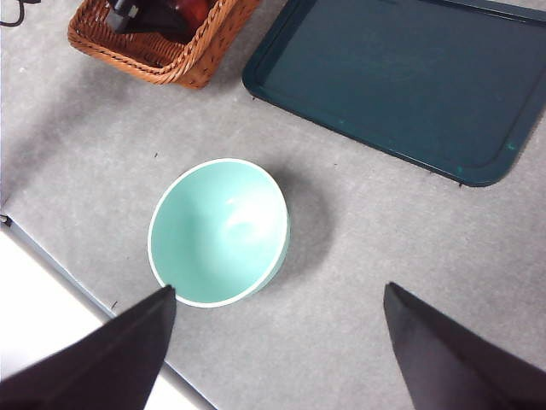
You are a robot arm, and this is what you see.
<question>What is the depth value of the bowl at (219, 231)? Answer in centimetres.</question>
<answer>34.1 cm</answer>
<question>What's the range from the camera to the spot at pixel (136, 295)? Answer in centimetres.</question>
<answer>36.8 cm</answer>
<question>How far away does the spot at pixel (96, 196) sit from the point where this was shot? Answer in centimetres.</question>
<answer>42.4 cm</answer>
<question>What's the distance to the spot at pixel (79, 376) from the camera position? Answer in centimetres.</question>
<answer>7.4 cm</answer>
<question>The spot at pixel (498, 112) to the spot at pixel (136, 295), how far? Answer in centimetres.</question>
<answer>35.6 cm</answer>
